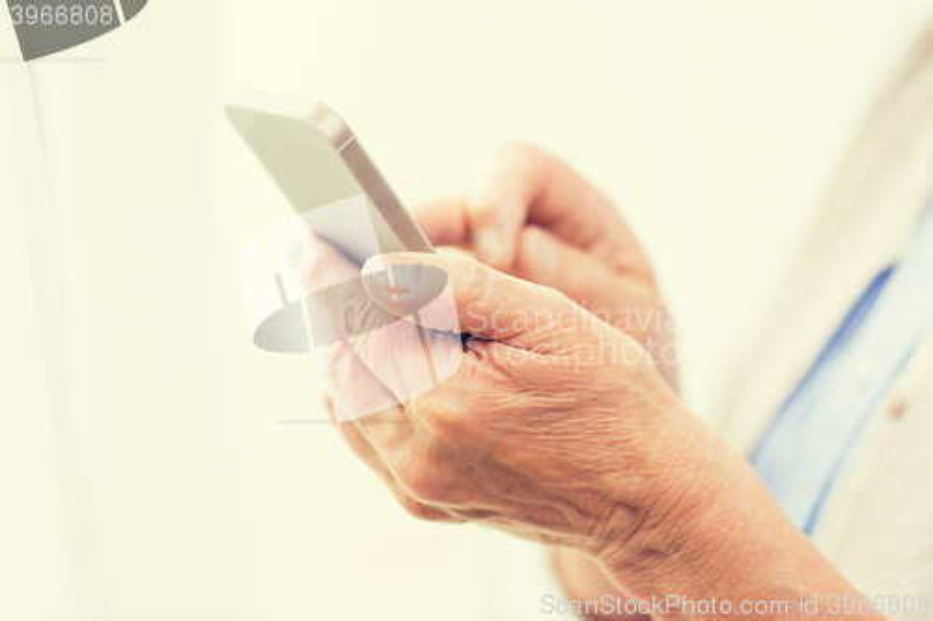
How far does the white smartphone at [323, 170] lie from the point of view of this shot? ~22.1 cm
